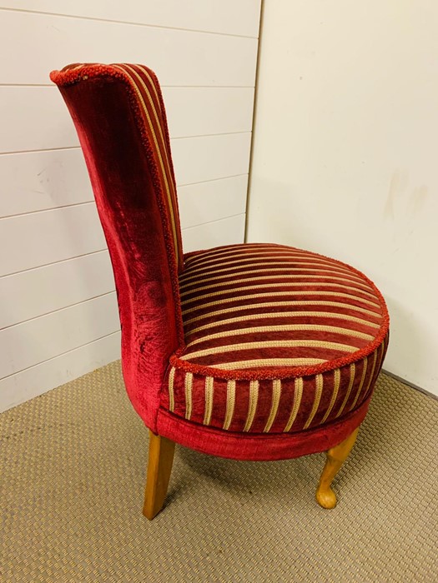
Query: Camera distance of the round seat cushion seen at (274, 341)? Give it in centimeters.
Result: 97.5
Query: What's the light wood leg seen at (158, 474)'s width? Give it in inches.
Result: 1.7
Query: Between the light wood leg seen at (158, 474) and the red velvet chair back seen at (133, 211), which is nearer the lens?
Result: red velvet chair back
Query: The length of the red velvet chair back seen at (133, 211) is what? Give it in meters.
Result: 0.537
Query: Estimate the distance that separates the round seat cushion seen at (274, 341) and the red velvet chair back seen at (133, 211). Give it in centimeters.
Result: 33.0
